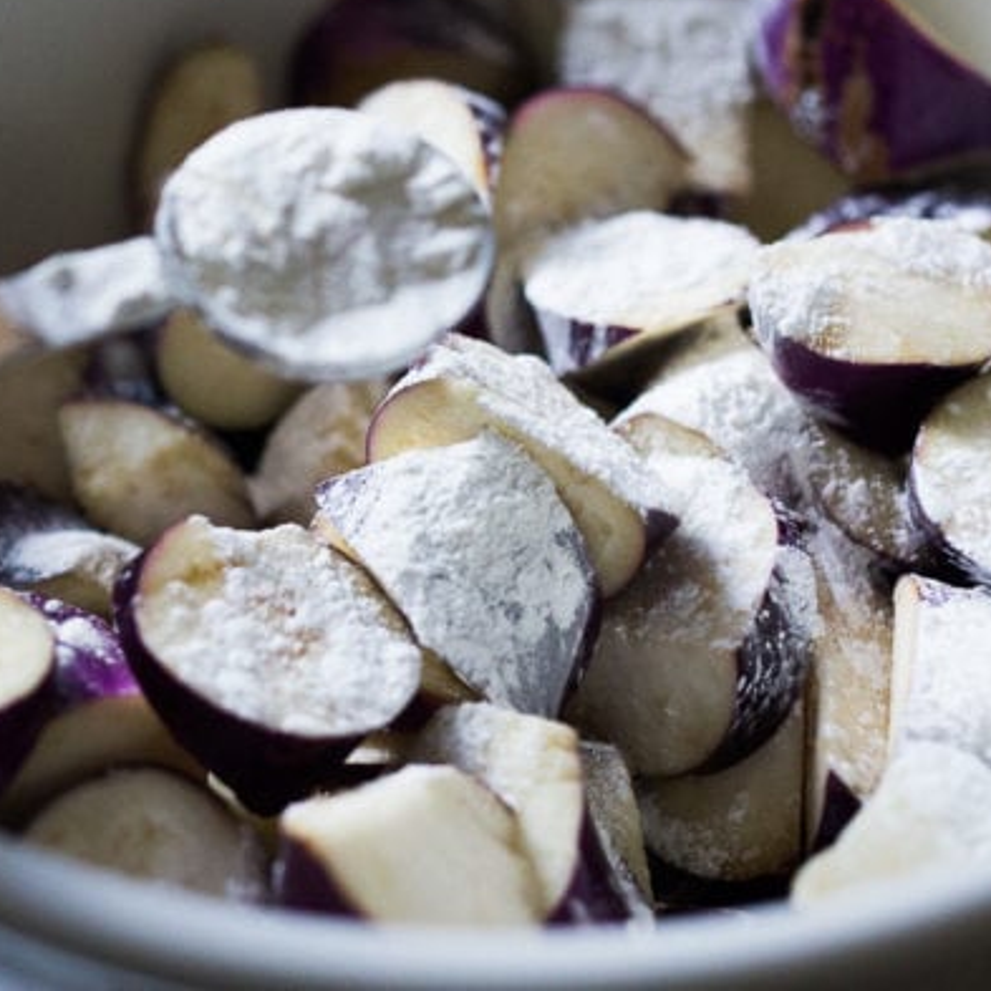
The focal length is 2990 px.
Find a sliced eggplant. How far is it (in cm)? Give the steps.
Location: (699, 621)
Endpoints: (674, 775), (722, 452)
Size in pixels = √((722 - 674)² + (775 - 452)²) = 327 px
Real size ≈ 4.2 cm
Depth = focal length × real size / size in pixels = 2990 × 4.2 / 327 = 38.4 cm
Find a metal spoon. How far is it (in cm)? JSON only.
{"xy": [263, 255], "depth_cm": 37.0}
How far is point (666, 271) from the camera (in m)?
0.433
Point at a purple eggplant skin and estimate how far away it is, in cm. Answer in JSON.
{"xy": [868, 74], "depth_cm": 45.1}
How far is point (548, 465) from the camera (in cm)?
38.9
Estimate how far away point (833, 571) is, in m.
0.401
